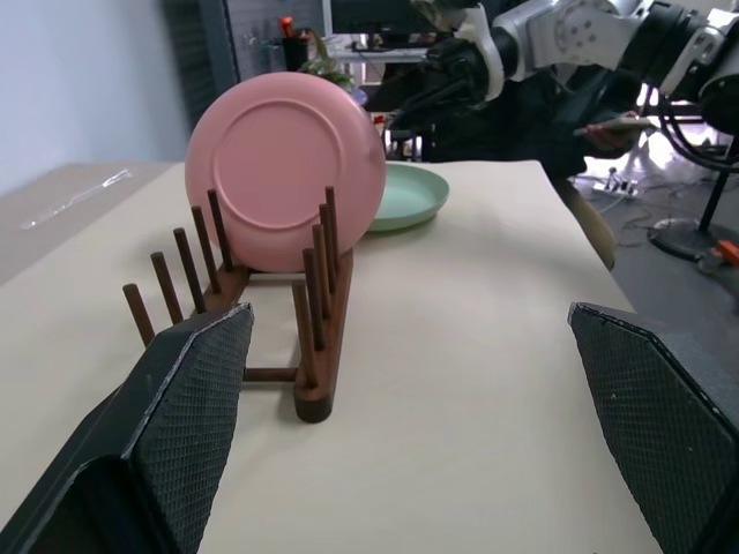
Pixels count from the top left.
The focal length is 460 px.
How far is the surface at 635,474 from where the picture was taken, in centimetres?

Roughly 7.8 centimetres from the viewpoint.

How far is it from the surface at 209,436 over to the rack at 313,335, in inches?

Around 9.0 inches, point to point.

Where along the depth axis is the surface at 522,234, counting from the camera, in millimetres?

The surface at 522,234 sits about 490 millimetres away.

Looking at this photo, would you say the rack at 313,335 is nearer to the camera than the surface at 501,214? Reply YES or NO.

YES

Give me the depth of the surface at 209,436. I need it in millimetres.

Depth: 77 millimetres.

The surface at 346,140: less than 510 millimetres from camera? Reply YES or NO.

YES

